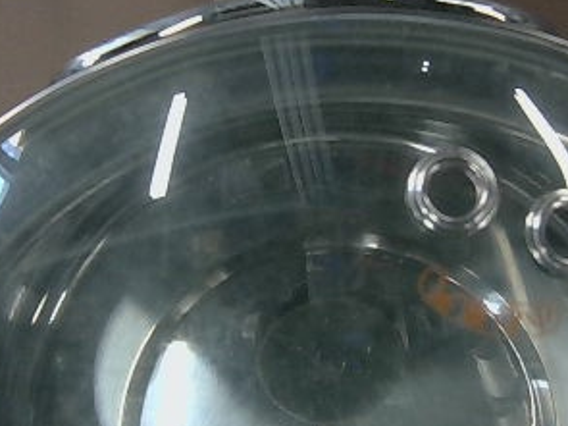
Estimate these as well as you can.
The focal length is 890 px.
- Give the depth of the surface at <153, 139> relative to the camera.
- Roughly 18.5 centimetres.
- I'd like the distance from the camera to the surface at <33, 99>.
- Roughly 17.0 centimetres.
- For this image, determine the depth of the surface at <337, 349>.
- Roughly 24.2 centimetres.
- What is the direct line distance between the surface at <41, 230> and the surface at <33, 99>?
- Roughly 3.1 centimetres.
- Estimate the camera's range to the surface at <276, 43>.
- Roughly 17.5 centimetres.
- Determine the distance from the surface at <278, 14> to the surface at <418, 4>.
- Roughly 2.7 centimetres.
